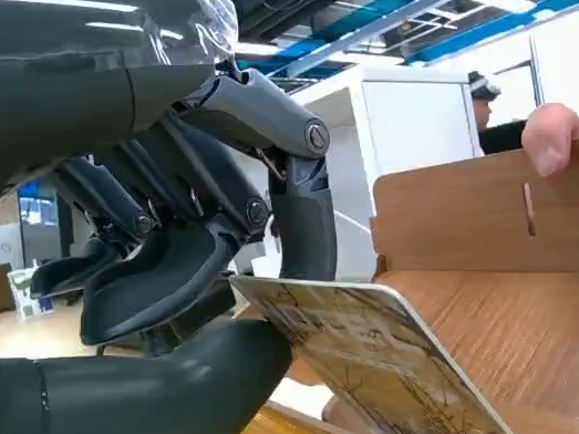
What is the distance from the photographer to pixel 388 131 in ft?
1.49

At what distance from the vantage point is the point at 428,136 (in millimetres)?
493

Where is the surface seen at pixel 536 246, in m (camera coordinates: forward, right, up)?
(0.226, 0.118, -0.014)

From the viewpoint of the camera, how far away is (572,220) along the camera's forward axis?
21.1 centimetres

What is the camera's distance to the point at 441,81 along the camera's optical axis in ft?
1.66

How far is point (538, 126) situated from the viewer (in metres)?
0.21

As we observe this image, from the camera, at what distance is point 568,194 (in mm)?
210

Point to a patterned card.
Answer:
(397, 385)

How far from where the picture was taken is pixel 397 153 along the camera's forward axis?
0.46 metres

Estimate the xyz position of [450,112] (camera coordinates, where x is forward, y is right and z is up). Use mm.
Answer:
(516, 173, 112)

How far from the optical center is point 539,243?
8.82 inches
